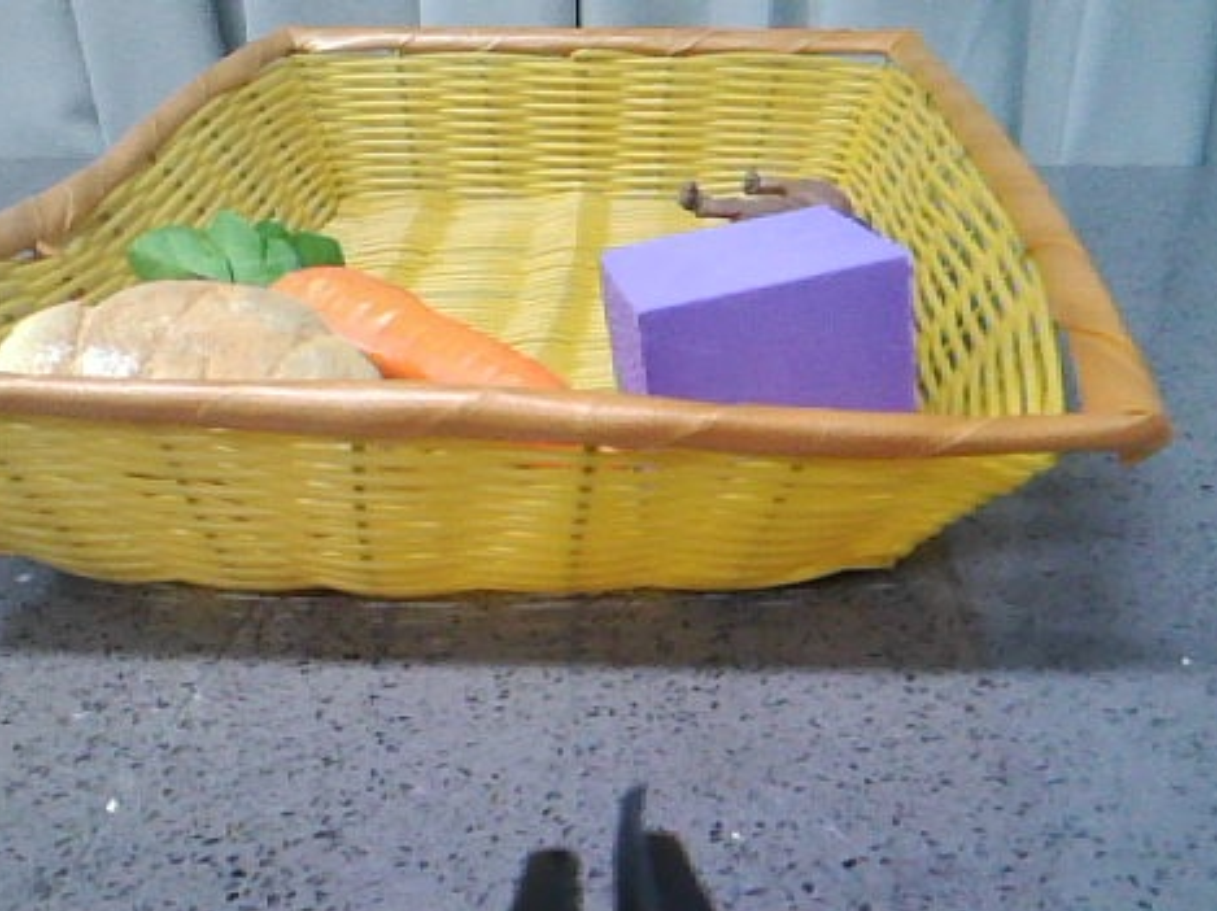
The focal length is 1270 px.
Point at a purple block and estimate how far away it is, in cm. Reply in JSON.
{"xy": [761, 310], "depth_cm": 27.5}
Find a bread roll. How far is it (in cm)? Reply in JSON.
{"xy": [180, 336], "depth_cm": 30.3}
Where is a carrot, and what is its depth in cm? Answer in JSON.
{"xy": [413, 323], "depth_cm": 35.7}
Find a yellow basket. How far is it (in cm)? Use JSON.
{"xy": [439, 497], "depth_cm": 26.3}
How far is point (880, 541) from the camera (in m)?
0.281
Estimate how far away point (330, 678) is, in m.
0.279
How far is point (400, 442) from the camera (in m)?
0.250
